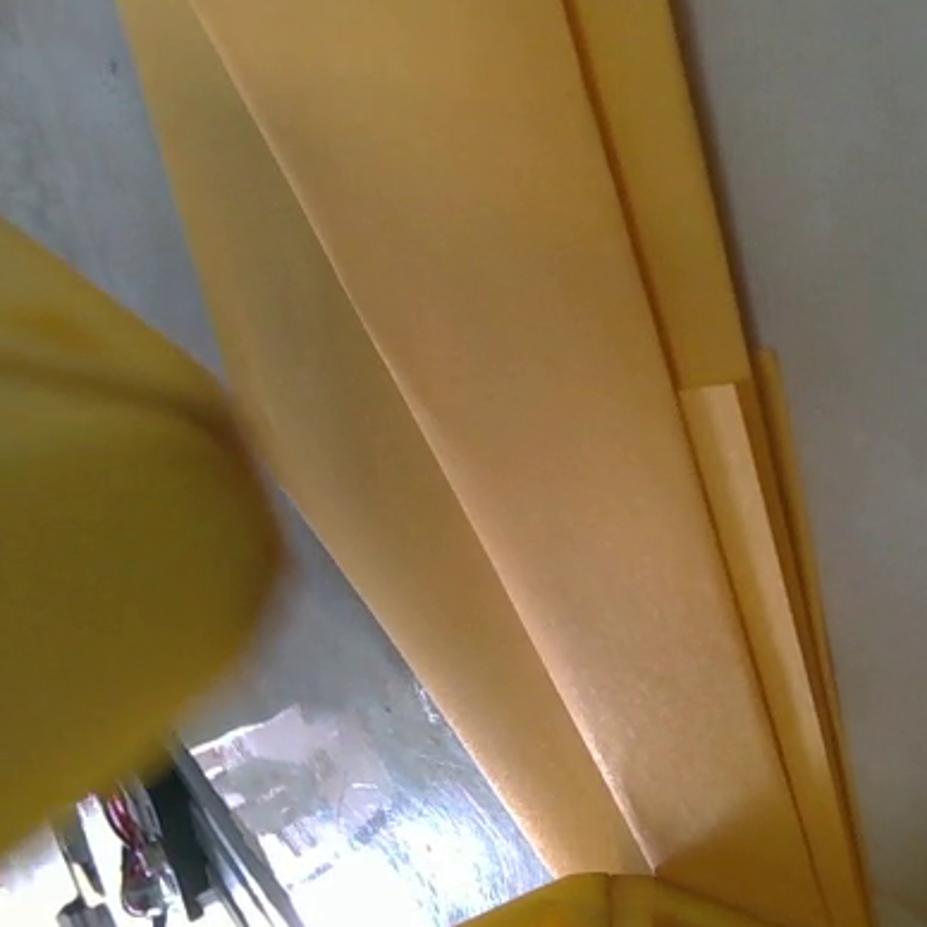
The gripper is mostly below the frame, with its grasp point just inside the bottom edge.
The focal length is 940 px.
Input: What horizontal-and-vertical displacement aligns the gripper with the paper at (555,464)? Reply in plain English.
Output: Lining up the fingers on the paper at (555,464) means moving them 0.4 cm left and 4.6 cm up.
Input: How far away along the pointing direction is the paper at (555,464) from the gripper fingertips? Reply in plain English.
Output: The paper at (555,464) lies ahead of the gripper tips, along the gripper axis, by 0.5 cm.
